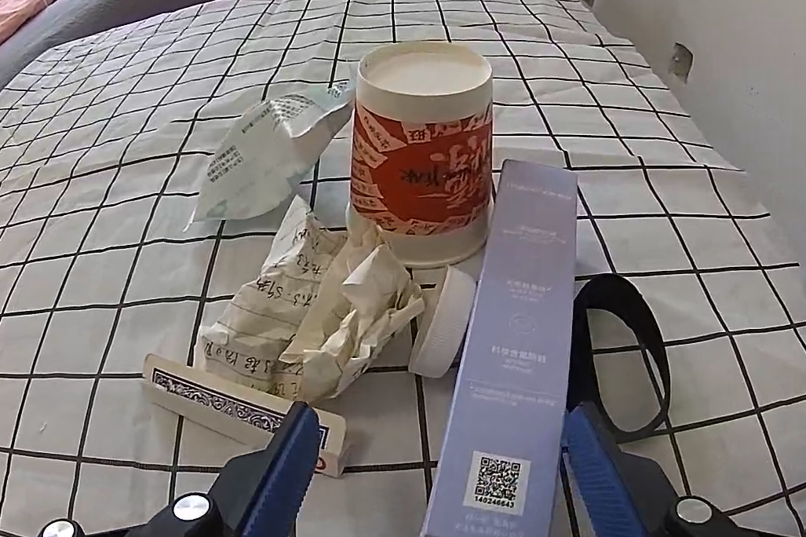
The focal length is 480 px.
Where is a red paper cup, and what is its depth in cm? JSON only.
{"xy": [421, 152], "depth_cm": 17.3}
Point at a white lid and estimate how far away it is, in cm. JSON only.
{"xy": [440, 319], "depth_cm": 16.4}
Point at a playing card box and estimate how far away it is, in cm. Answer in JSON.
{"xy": [220, 402], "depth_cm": 15.5}
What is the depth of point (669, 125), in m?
0.304
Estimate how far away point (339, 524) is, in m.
0.145
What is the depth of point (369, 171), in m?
0.186
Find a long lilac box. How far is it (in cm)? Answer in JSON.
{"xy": [511, 372], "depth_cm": 13.4}
